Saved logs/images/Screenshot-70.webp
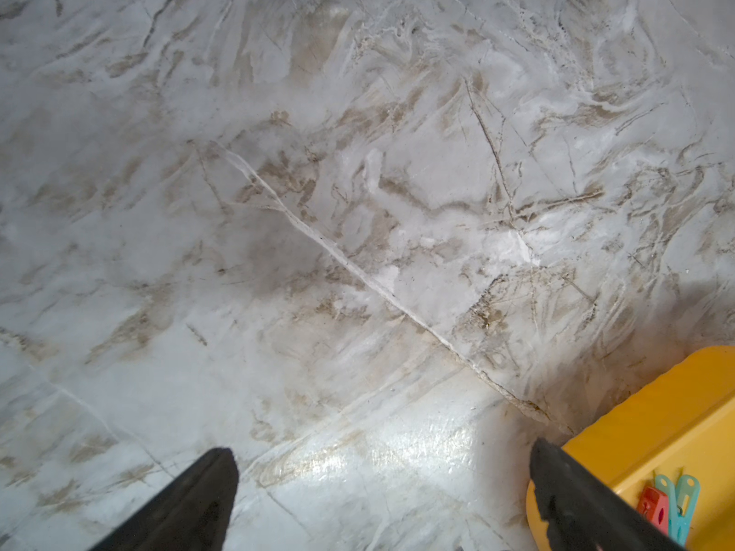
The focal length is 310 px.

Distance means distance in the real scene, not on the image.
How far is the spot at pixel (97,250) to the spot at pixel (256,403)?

Approx. 5.3 inches.

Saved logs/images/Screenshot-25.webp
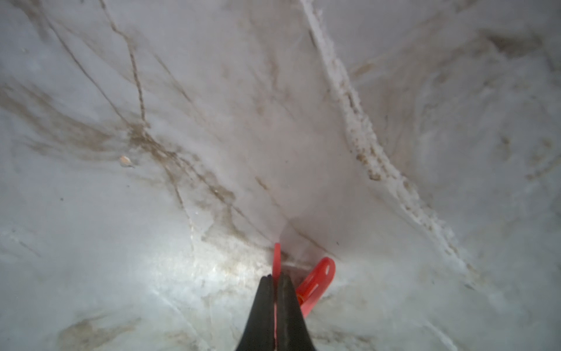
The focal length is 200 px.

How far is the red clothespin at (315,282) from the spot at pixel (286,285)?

Approx. 1.0 inches.

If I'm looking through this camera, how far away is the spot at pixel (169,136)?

Approx. 3.6 inches.

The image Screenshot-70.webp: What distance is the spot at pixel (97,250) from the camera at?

Approx. 8.0 inches.

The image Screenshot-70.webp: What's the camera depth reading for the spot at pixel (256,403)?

Approx. 8.2 inches.

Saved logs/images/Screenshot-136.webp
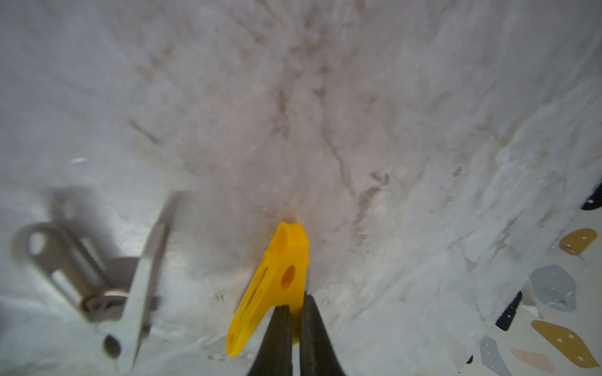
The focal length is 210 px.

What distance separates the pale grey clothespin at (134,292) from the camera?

Approx. 2.5 inches.

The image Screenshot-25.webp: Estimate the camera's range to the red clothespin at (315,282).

Approx. 4.0 inches.

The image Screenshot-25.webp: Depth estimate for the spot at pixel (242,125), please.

Approx. 3.6 inches.

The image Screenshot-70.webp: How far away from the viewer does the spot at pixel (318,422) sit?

Approx. 8.3 inches.

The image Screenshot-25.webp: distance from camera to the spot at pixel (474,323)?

Approx. 4.3 inches.

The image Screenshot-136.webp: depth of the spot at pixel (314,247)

Approx. 3.5 inches.

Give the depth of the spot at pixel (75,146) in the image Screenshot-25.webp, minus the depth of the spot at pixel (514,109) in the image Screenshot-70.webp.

-5.5 inches.

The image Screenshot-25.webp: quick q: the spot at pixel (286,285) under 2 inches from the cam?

No.

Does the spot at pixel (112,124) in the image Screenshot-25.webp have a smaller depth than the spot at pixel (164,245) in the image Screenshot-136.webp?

No.

